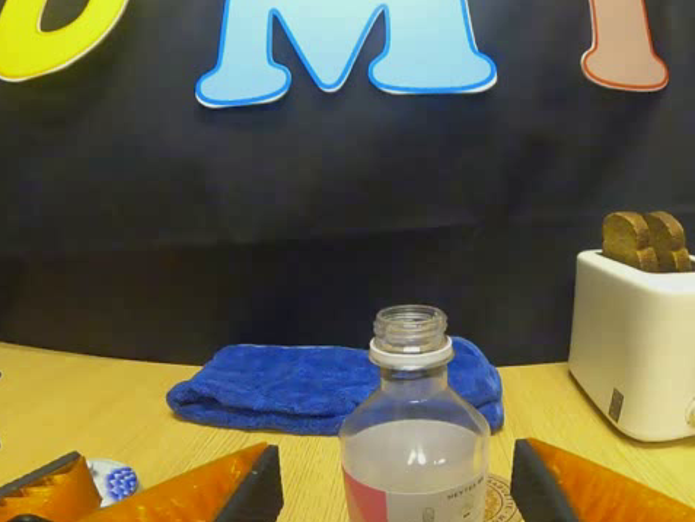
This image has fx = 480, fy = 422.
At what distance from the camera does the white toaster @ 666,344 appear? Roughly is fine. 11 inches
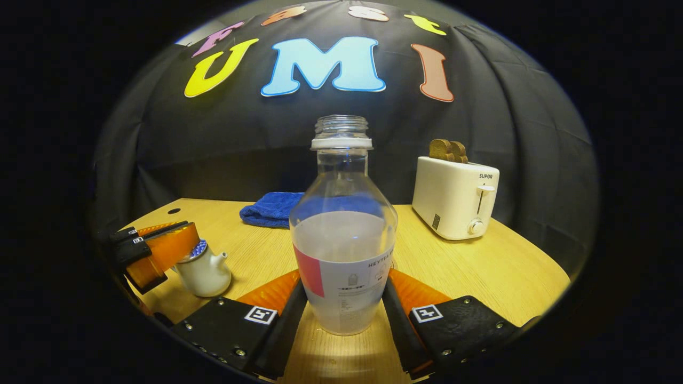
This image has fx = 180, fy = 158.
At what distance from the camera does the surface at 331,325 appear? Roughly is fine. 4 inches
